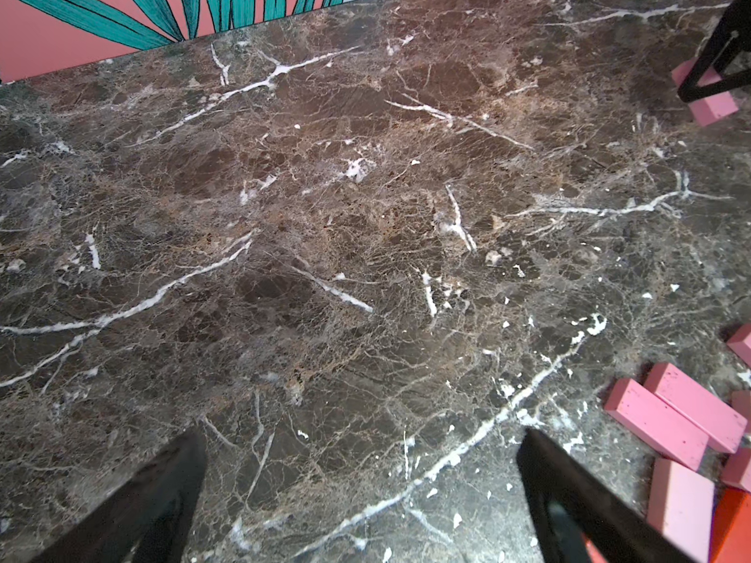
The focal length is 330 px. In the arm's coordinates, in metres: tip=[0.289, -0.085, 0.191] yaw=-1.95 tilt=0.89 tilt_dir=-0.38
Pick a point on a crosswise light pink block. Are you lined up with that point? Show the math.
Crosswise light pink block: at (681, 491)
Spot straight below the gripper: (359, 428)
Offset right in the picture ≈ 0.224 m
Offset up in the picture ≈ -0.037 m
Picture right, in the arm's axes = (cos(yaw), sin(yaw)) = (cos(-1.95), sin(-1.95)) = (-0.370, -0.929)
Picture up, in the arm's axes = (-sin(yaw), cos(yaw)) = (0.929, -0.370)
Move = offset right · picture right + offset up · picture up = 0.224 · (-0.370, -0.929) + (-0.037) · (0.929, -0.370) = (-0.117, -0.194) m
Target = tip + move = (0.289, -0.085) + (-0.117, -0.194) = (0.172, -0.279) m
Distance to move = √((-0.117)² + (-0.194)²) = 0.227 m
Lined up (within 0.02 m)? 0.227 ≥ 0.02, so no
